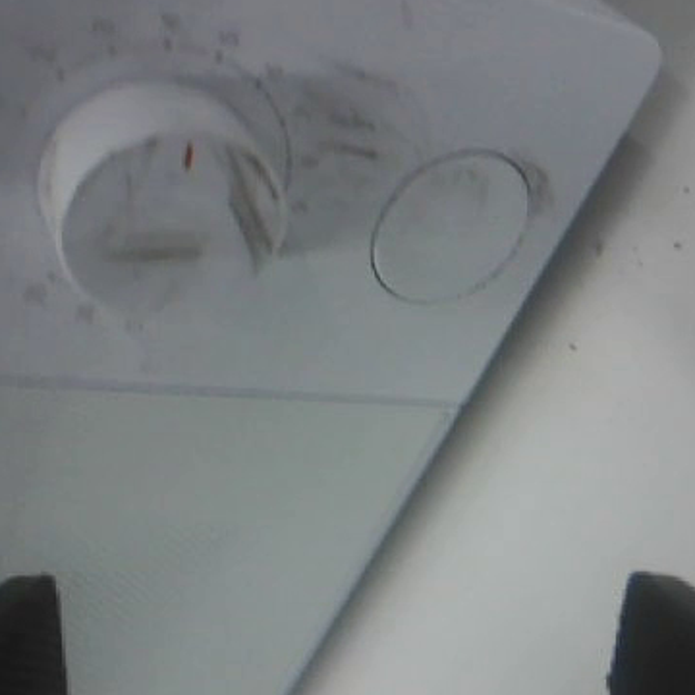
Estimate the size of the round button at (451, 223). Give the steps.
Actual size ≈ 3.5 cm
Edge pixels: (420, 303), (481, 148)
Size in the image = √((481 - 420)² + (303 - 148)²) = 167 px
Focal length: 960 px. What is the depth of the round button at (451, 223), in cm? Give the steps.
Distance from the camera = focal length · actual size / size in the image = 960 · 3.5 / 167 = 20.1 cm
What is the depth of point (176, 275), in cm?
15.6
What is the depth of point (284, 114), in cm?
16.3
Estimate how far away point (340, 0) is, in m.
0.15
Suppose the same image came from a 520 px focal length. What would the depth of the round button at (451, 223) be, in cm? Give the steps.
Distance from the camera = focal length · actual size / size in the image = 520 · 3.5 / 167 = 10.9 cm
